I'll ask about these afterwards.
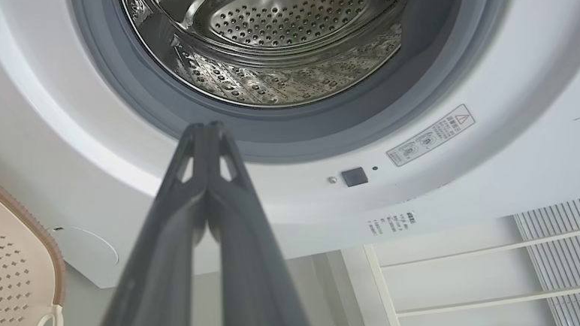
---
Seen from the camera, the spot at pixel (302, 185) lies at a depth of forty-four centimetres.
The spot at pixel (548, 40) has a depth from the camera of thirty-two centimetres.
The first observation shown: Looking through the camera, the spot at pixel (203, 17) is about sixty-nine centimetres away.
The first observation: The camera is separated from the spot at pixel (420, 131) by thirty-nine centimetres.
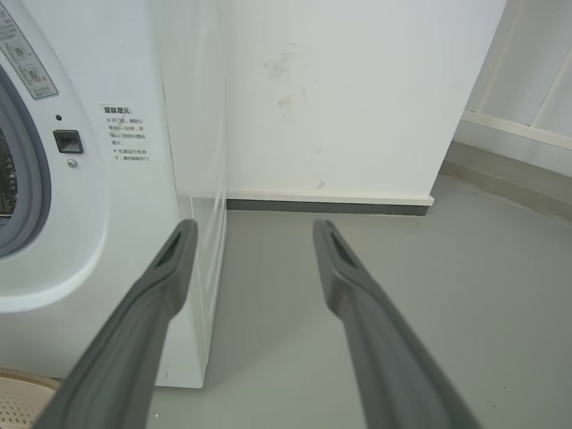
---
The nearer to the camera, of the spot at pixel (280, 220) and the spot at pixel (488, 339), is the spot at pixel (488, 339).
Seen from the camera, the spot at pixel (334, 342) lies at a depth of sixty-six centimetres.
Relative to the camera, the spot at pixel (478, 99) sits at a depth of one hundred thirty-five centimetres.
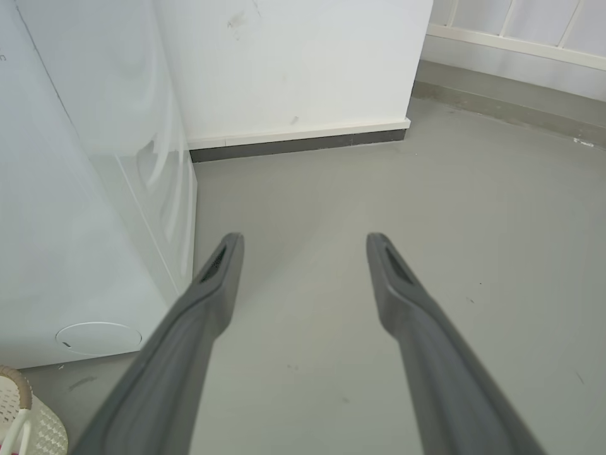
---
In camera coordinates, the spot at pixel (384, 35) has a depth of eighty-one centimetres.
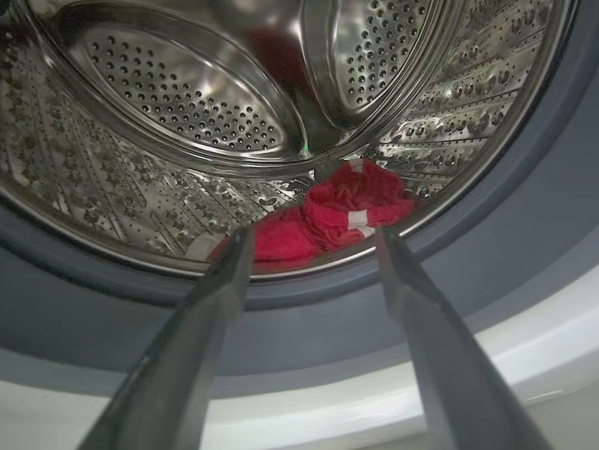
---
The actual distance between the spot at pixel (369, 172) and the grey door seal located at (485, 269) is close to twenty-three centimetres.
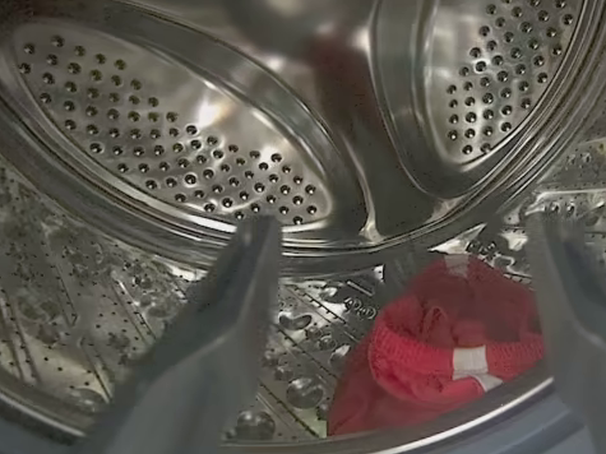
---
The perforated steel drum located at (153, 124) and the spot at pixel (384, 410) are thirty-three centimetres apart.
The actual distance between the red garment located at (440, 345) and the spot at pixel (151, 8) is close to thirty-three centimetres.
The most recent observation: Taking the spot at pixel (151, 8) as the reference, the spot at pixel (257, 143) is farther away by eight centimetres.
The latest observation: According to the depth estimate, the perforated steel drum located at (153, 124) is fifty-six centimetres from the camera.
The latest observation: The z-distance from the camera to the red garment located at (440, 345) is thirty-nine centimetres.
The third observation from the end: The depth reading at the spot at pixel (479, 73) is one hundred thirty-eight centimetres.
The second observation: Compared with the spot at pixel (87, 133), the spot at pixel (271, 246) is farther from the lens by sixty-four centimetres.
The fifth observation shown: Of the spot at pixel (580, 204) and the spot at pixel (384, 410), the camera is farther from the spot at pixel (580, 204).
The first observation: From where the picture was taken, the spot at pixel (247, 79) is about seventy-one centimetres away.
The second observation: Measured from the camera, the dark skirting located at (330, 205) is one hundred three centimetres away.
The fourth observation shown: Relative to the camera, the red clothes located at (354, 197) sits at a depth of thirty-four centimetres.
